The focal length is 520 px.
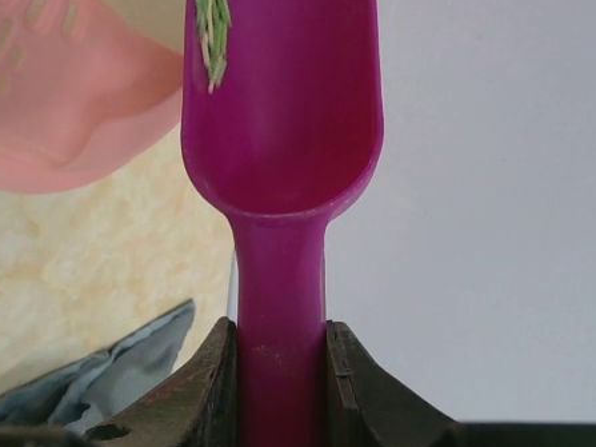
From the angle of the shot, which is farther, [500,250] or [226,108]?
[500,250]

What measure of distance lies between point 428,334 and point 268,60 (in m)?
0.386

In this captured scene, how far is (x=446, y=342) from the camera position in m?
0.476

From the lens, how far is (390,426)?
0.072 metres

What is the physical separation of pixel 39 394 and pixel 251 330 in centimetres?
31.7

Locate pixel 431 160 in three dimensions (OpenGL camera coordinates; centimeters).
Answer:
(10.0, 4.7, -39.4)

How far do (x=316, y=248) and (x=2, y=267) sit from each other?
0.244 metres

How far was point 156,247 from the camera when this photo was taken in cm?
42.9

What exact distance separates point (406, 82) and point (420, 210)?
0.103m

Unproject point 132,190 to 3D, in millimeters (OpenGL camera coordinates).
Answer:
(-115, 23, -368)

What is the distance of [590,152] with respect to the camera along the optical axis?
1.066 feet

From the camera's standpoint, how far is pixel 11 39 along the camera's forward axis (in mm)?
147

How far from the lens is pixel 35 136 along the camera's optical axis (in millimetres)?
167

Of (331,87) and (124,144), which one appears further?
(124,144)

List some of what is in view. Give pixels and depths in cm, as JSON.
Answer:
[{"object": "magenta scoop", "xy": [284, 78], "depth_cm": 15.4}]

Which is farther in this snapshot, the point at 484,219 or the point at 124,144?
the point at 484,219

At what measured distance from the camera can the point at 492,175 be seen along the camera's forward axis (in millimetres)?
371

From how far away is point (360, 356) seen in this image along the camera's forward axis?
108 millimetres
